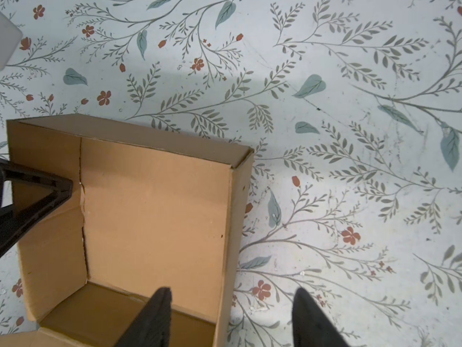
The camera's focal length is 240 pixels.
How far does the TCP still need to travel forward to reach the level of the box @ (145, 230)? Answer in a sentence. Counting only the direction the gripper points, the box @ (145, 230) is ahead of the jaw tips by 10.5 centimetres.
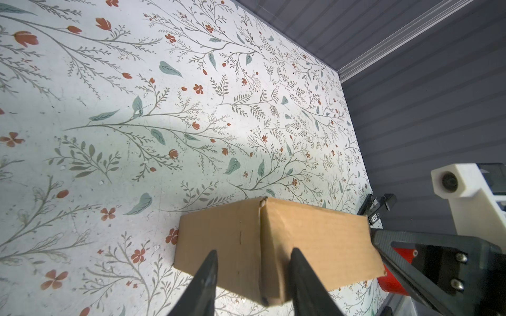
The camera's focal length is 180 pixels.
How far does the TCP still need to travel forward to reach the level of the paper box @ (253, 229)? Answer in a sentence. Counting only the direction the gripper points, the paper box @ (253, 229) is ahead of the jaw tips by 0.9 centimetres.
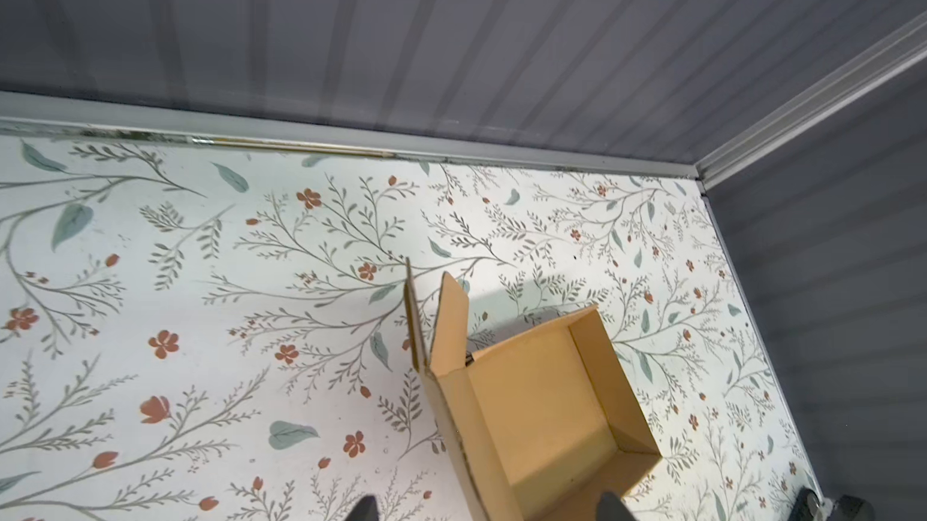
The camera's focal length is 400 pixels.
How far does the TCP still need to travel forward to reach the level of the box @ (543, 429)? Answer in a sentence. Counting only the direction the gripper points, the box @ (543, 429) is ahead of the jaw tips by 21.5 centimetres.
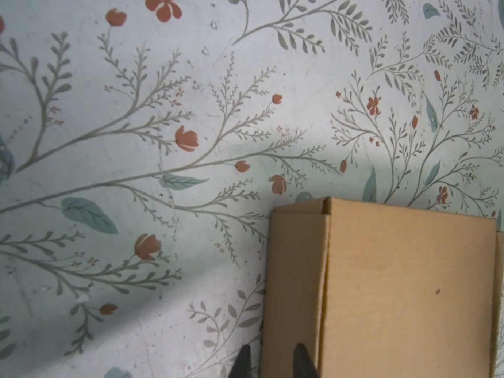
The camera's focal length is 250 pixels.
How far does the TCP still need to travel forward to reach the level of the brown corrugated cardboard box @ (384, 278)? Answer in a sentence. Counting only the direction the gripper points, the brown corrugated cardboard box @ (384, 278) is ahead of the jaw tips by 2.8 centimetres.
